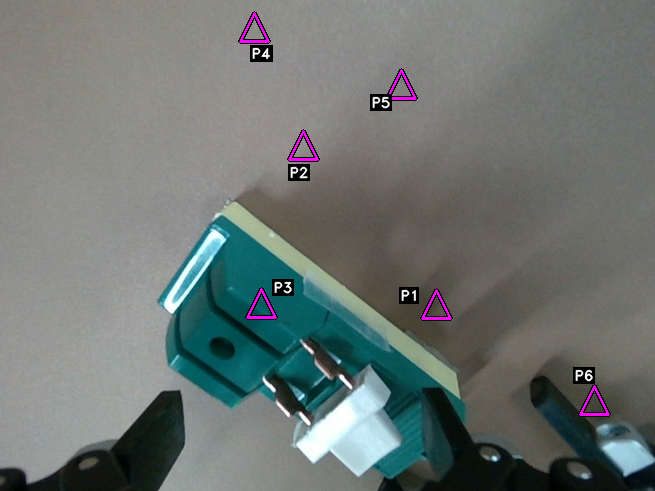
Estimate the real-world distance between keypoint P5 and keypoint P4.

53 mm.

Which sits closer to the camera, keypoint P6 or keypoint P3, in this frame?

Keypoint P3.

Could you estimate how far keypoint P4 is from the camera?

136 mm.

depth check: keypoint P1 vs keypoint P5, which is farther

Keypoint P1.

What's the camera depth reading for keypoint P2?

148 mm.

